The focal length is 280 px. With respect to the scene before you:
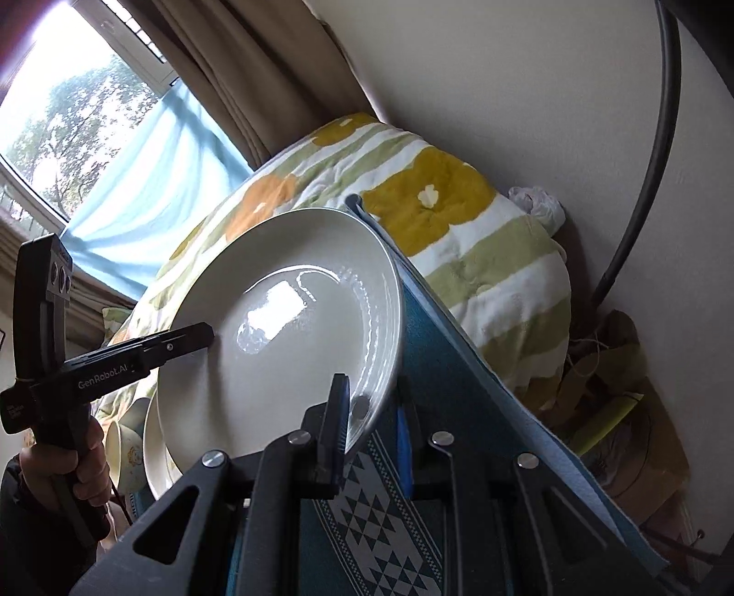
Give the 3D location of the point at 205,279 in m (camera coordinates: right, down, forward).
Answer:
(-0.124, -0.026, 0.188)

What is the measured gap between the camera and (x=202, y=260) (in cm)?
81.8

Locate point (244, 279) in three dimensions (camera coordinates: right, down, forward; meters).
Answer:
(-0.090, -0.025, 0.191)

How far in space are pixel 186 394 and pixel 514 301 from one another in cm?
39.8

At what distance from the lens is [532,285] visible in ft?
1.16

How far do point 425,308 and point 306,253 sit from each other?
0.08 metres

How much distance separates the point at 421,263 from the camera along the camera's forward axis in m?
0.45

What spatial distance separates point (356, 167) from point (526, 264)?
0.49 meters

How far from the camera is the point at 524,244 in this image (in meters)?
0.36

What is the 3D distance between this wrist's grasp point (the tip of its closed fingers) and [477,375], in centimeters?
5.3

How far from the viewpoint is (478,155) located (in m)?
0.63

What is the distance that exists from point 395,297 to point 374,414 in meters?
0.05

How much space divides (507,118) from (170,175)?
4.485 feet

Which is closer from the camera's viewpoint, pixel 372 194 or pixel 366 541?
pixel 366 541

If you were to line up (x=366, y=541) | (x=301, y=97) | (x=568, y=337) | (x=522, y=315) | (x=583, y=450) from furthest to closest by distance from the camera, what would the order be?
(x=301, y=97), (x=583, y=450), (x=568, y=337), (x=522, y=315), (x=366, y=541)

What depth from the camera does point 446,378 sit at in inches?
6.80

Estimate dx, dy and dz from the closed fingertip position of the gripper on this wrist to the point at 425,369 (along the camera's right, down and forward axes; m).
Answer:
(0.036, 0.000, 0.052)

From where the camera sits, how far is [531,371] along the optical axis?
399 mm

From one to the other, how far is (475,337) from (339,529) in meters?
0.30

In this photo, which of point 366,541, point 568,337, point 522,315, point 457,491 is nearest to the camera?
point 457,491

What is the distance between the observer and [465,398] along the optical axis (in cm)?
16.2

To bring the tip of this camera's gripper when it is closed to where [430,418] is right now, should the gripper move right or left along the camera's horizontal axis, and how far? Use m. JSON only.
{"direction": "right", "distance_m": 0.020}

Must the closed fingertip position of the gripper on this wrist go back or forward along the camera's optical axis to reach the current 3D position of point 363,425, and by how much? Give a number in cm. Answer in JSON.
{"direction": "back", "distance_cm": 2.3}

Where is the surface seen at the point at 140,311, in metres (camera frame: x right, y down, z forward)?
(-0.957, -0.008, 0.900)

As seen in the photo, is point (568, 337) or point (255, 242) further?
point (568, 337)

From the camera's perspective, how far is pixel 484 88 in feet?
1.31

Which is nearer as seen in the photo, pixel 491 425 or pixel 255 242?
pixel 491 425
